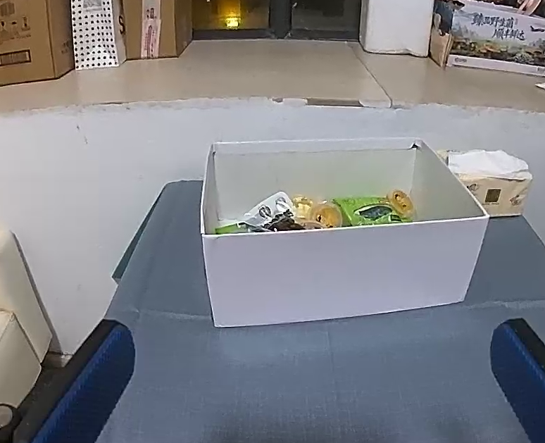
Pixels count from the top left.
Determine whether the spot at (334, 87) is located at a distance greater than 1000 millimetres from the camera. No.
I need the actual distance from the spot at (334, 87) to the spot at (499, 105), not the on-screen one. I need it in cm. 30.9 centimetres.
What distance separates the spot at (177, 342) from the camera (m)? 0.430 metres.
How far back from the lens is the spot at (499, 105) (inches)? 27.2 inches.
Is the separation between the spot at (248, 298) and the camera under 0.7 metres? Yes.
